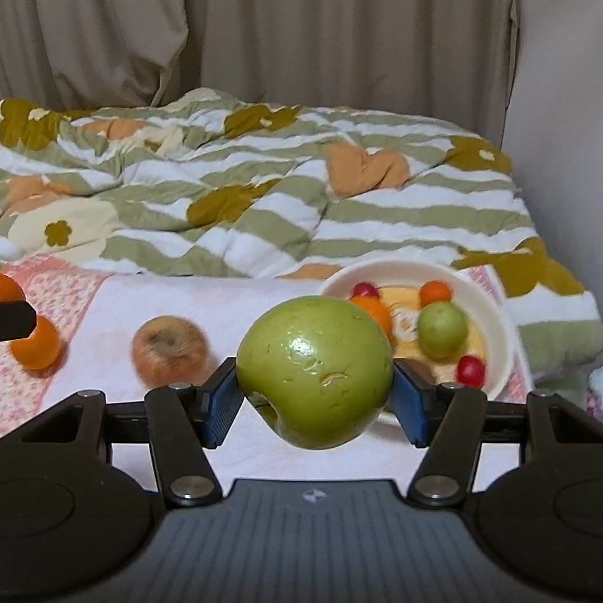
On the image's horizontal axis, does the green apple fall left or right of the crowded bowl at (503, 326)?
left

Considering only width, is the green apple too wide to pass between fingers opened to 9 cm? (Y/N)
N

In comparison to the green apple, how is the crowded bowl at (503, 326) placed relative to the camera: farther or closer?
farther

